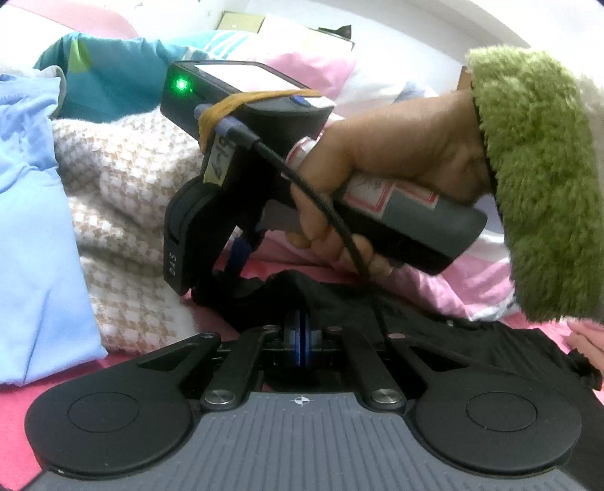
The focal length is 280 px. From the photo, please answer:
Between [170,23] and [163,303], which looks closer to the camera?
[163,303]

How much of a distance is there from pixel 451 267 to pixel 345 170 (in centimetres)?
29.7

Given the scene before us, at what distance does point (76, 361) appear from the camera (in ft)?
0.332

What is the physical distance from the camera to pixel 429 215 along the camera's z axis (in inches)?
4.32

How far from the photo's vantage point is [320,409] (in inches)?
2.25

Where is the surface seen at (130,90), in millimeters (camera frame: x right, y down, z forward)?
(-180, -165, 224)

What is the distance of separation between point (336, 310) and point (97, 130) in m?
0.259

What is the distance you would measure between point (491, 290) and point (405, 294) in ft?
0.527

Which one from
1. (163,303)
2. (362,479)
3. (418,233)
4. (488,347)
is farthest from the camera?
(488,347)

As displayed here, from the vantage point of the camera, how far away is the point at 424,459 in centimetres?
3.9

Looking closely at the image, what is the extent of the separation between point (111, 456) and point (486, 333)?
0.411 metres

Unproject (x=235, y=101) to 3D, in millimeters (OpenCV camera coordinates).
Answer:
(-28, -63, 108)

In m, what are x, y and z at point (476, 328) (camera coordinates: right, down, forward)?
(0.240, 0.110, 0.328)

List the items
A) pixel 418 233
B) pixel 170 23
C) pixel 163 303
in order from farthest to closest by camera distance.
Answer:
pixel 170 23 → pixel 163 303 → pixel 418 233

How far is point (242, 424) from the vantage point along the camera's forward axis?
0.051 metres

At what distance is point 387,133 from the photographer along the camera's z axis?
101 mm

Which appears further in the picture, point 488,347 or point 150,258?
point 488,347

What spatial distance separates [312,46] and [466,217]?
1634 mm

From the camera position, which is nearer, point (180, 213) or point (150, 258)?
point (180, 213)

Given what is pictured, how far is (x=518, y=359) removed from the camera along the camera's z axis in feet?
0.863

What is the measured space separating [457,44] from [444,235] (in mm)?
2588

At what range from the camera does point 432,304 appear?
326 millimetres

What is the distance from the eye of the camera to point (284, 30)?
48.79 inches
